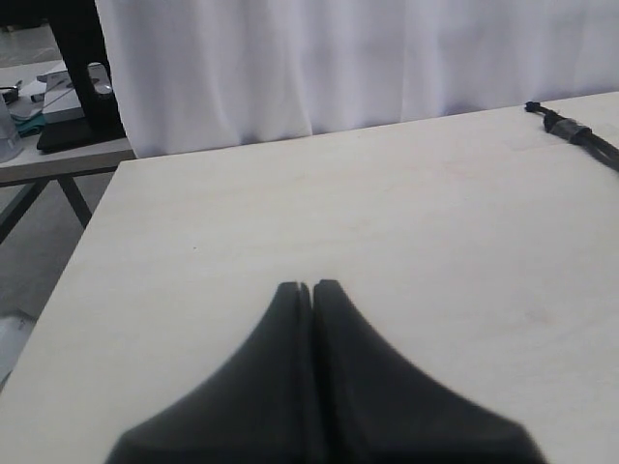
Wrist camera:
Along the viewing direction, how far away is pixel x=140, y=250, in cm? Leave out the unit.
48.6
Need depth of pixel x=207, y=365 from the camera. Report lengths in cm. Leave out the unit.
35.0
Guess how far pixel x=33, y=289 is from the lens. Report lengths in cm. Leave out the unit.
164.4
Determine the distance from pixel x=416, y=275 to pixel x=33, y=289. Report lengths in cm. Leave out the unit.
162.3
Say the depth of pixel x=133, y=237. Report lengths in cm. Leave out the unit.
50.8
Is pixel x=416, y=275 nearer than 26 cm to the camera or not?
No.
